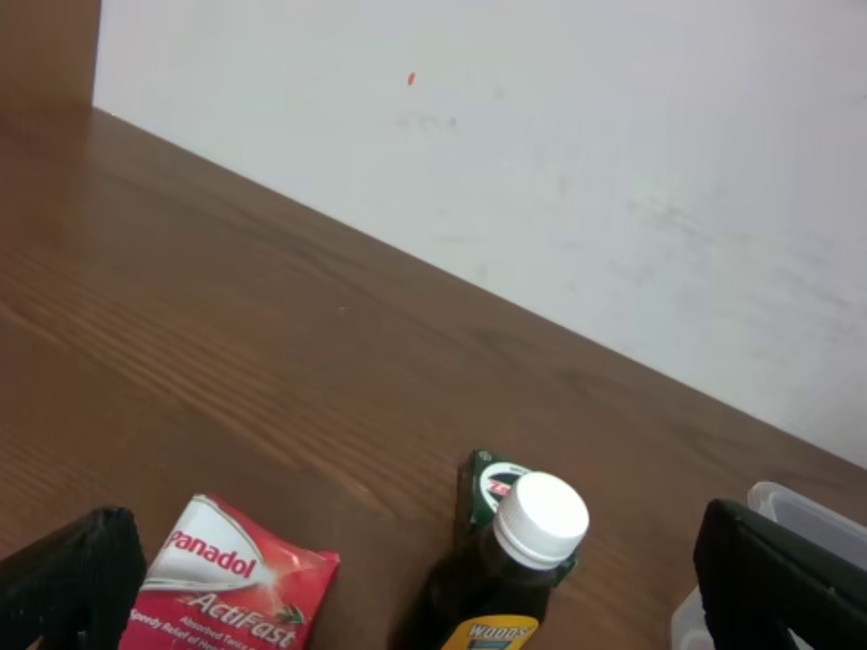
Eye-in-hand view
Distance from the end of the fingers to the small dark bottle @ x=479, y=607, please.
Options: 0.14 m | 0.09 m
0.14 m
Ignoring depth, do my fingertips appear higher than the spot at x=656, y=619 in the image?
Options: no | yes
yes
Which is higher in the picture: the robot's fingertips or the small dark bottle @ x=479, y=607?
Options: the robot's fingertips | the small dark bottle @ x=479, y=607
the robot's fingertips
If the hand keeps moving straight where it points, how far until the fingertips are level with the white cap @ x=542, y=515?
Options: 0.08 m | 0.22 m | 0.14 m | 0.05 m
0.08 m
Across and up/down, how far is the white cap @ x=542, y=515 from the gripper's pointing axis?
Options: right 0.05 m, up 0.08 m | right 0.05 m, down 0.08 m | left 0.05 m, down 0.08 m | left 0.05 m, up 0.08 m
right 0.05 m, down 0.08 m
